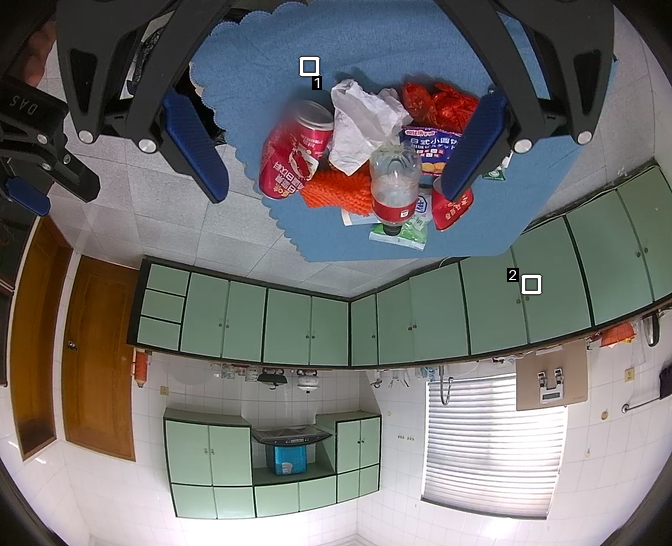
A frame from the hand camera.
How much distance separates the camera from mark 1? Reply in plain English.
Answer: Roughly 210 millimetres.
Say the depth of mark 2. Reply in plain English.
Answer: Somewhere near 1212 millimetres.
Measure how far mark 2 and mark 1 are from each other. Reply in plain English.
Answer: Straight line: 1606 millimetres.
